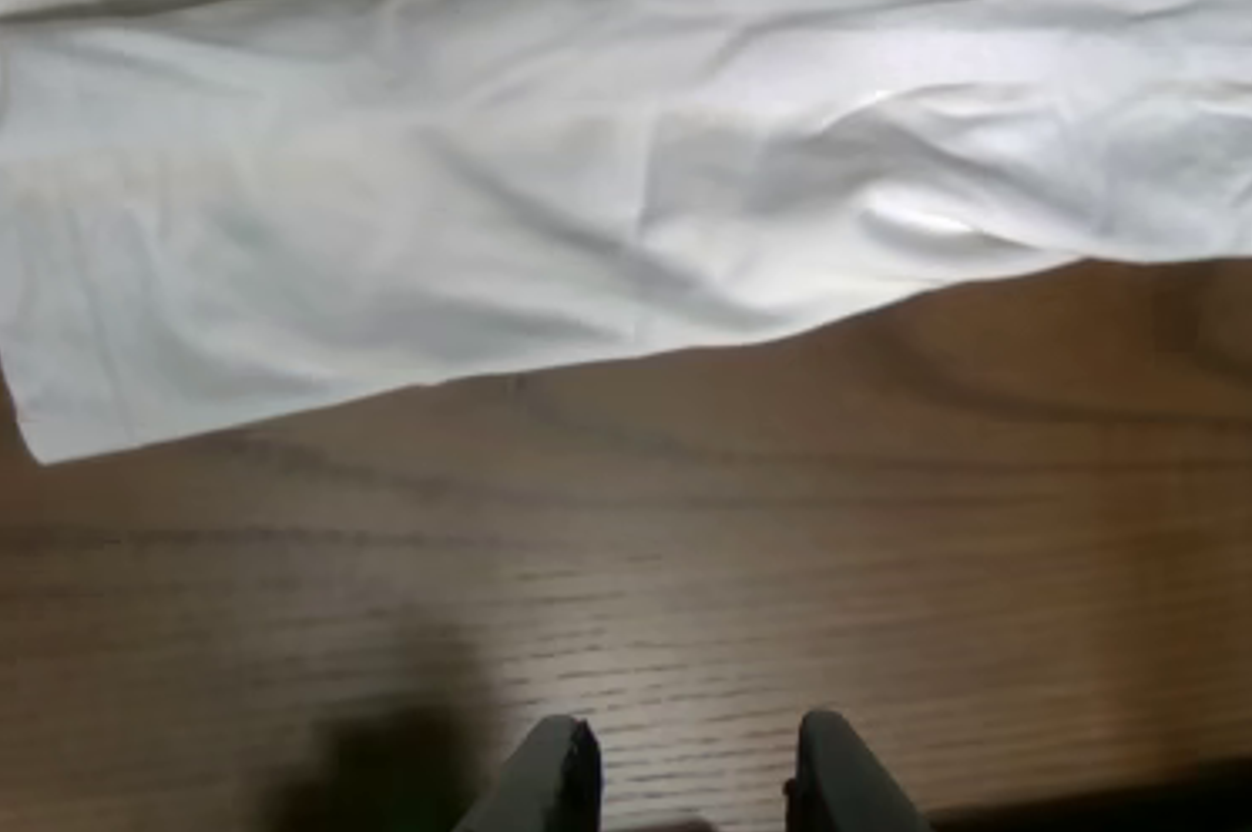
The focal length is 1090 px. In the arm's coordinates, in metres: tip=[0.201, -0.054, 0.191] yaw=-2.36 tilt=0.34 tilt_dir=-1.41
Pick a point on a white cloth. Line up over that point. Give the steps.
White cloth: at (411, 119)
Going straight down, the gripper lands at: (511, 375)
Offset right in the picture: about -0.024 m
Offset up in the picture: about 0.065 m
Picture right, in the arm's axes = (cos(yaw), sin(yaw)) = (cos(-2.36), sin(-2.36)) = (-0.710, -0.704)
Picture up, in the arm's axes = (-sin(yaw), cos(yaw)) = (0.704, -0.710)
Move = offset right * picture right + offset up * picture up = -0.024 * (-0.710, -0.704) + 0.065 * (0.704, -0.710) = (0.063, -0.029) m
Goal = tip + move = (0.201, -0.054) + (0.063, -0.029) = (0.264, -0.083) m
Length of the move = sqrt(0.063^2 + (-0.029)^2) = 0.069 m
Lined up to begin with (within 0.02 m)? 0.069 >= 0.02, so no
